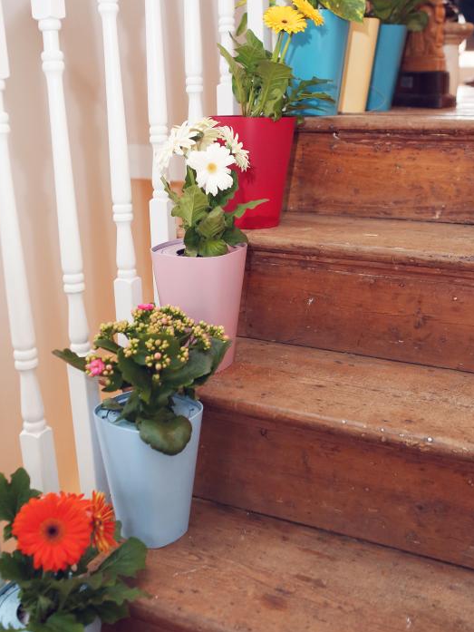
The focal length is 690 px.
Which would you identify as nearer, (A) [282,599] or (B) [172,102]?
(A) [282,599]

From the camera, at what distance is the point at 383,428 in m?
1.05

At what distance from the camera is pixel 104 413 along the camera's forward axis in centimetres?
109

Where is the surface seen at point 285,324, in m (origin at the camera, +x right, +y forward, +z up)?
(0.10, 1.39, -0.02)

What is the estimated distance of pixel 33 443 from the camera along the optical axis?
3.69 ft

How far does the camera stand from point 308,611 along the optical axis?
973 mm

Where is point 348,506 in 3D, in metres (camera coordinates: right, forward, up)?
(0.18, 1.15, -0.31)

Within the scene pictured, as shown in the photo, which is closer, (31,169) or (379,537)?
(379,537)

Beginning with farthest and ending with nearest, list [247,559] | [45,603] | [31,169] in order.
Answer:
[31,169]
[247,559]
[45,603]

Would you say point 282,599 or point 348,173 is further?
point 348,173

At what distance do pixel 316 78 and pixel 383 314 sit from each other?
55 cm

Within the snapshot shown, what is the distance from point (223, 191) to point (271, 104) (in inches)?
10.7

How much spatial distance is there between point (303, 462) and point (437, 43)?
4.86ft

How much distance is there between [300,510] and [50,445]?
431mm

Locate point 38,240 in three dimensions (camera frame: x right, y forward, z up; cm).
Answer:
(-62, 213, 23)

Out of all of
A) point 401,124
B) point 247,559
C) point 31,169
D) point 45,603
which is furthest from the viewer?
point 31,169

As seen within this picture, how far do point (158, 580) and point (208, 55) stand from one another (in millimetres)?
1501

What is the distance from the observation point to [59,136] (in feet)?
3.65

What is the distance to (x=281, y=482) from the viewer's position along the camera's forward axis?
119 centimetres

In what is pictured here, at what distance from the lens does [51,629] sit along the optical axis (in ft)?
2.91

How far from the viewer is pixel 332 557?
109cm

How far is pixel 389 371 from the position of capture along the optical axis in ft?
4.14

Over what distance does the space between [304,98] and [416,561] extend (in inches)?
37.2
